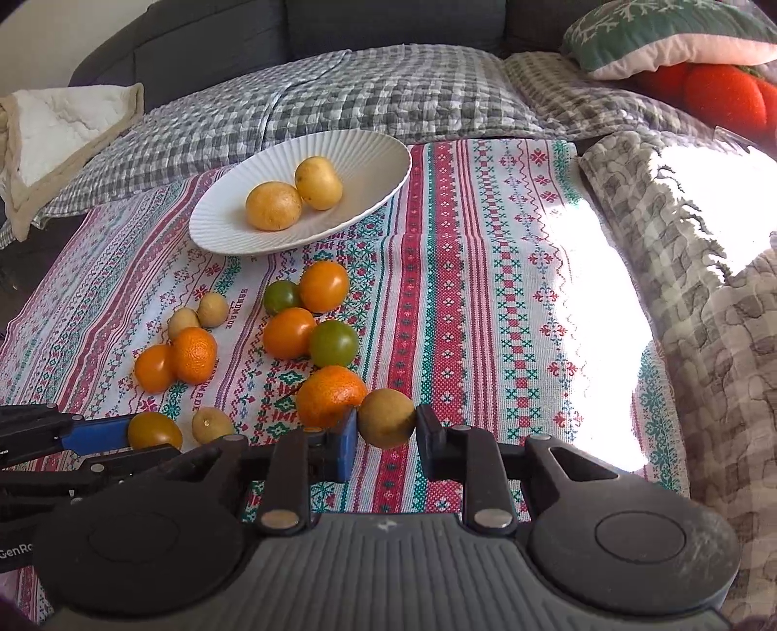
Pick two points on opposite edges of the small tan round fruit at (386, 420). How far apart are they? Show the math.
True size ≈ 2.5 cm
Opposite edges: (384, 388), (388, 449)
Size in pixels = √((388 - 384)² + (449 - 388)²) = 61 px
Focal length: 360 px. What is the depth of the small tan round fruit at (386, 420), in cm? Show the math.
Depth = focal length · true size / size in pixels = 360 · 2.5 / 61 = 14.8 cm
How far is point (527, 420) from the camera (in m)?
0.175
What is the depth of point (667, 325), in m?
0.193
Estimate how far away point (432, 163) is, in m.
0.332
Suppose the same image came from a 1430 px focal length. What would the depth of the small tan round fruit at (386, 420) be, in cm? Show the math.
Depth = focal length · true size / size in pixels = 1430 · 2.5 / 61 = 58.6 cm
